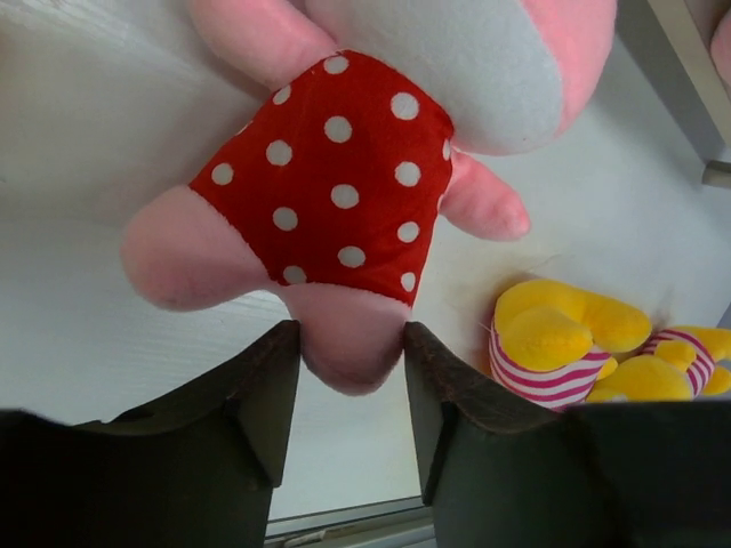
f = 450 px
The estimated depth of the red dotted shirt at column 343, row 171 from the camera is 13.3 cm.
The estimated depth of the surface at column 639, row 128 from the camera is 34.1 cm.
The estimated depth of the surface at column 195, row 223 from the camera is 13.9 cm.
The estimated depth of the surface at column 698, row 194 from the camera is 45.1 cm.
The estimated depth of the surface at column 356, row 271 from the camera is 13.9 cm.
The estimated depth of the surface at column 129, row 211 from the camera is 16.4 cm.
